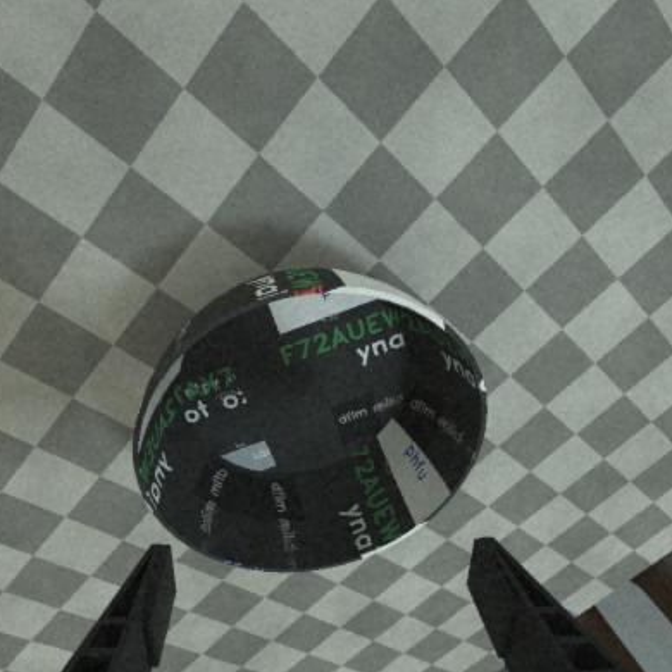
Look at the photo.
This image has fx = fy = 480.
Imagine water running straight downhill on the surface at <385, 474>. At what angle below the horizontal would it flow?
74 deg

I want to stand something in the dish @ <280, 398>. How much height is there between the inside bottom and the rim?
4.1cm

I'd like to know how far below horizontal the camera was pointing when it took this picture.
60 deg

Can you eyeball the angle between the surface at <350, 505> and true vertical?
14 deg

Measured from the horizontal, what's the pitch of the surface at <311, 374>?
0 deg

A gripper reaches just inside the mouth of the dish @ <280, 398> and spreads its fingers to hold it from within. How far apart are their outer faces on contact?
11.1cm

